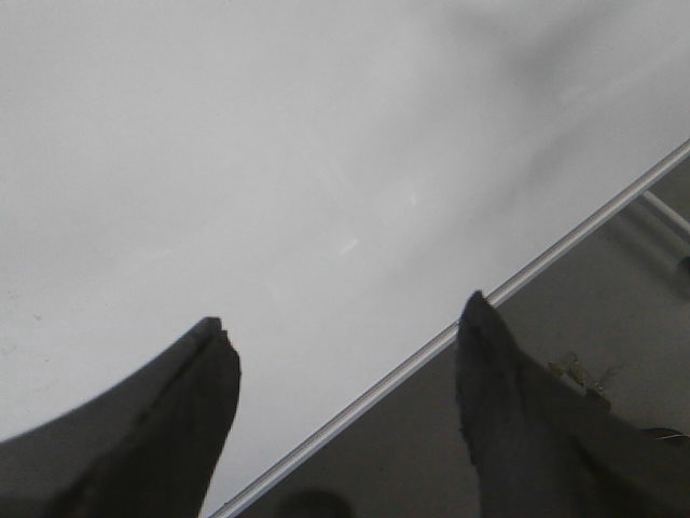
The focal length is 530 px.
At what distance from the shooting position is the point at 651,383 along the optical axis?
1.086 meters

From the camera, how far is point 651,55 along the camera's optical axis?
0.458m

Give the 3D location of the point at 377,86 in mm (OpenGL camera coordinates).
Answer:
(22, 100, -357)

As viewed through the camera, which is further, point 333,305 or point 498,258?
point 498,258

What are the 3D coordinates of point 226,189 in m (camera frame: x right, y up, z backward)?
(-0.076, 0.029, -0.336)

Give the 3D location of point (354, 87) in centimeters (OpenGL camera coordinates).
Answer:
(0.5, 9.7, -35.0)

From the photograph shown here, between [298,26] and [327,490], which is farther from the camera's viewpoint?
[327,490]

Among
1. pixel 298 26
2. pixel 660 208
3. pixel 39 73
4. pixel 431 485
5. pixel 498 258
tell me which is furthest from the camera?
pixel 660 208

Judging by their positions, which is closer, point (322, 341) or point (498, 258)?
point (322, 341)

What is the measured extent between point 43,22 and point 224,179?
12.3 cm

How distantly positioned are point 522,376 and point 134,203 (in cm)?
27.5

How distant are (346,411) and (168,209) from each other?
9.33 inches

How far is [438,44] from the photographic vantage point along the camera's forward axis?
14.41 inches

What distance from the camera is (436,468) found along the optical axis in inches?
42.01

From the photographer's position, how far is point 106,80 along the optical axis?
28.5 centimetres

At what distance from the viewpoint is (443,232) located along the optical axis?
1.406 feet

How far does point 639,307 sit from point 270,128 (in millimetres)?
1096

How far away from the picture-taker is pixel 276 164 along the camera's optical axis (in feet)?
1.133

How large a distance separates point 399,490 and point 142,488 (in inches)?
43.18

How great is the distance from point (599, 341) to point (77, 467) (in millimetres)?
1232

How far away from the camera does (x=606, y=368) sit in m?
1.111

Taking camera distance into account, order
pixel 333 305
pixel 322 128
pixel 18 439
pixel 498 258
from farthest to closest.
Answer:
1. pixel 498 258
2. pixel 333 305
3. pixel 322 128
4. pixel 18 439

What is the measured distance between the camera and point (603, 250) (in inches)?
48.23
